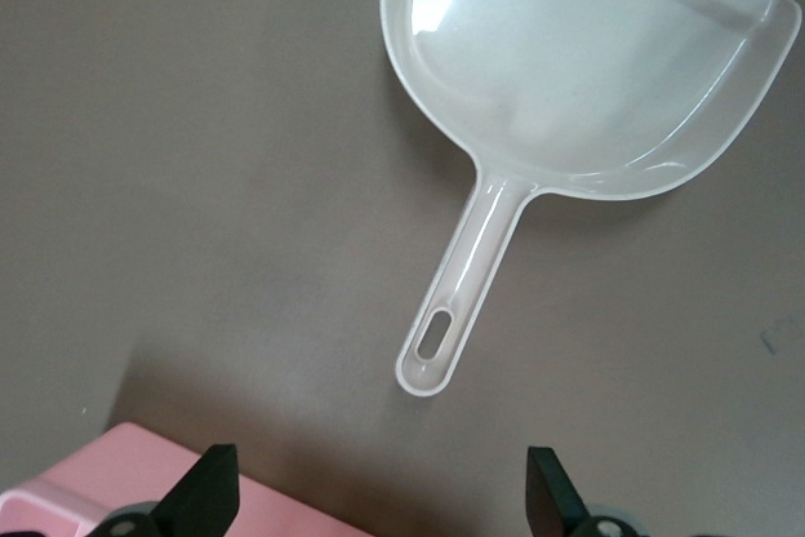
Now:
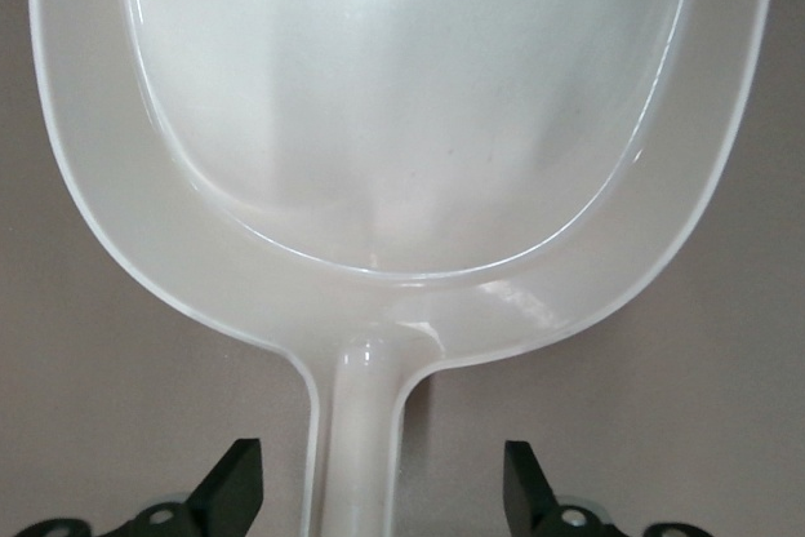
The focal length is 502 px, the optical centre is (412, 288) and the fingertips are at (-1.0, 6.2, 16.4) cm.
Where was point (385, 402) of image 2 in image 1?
[512, 204]
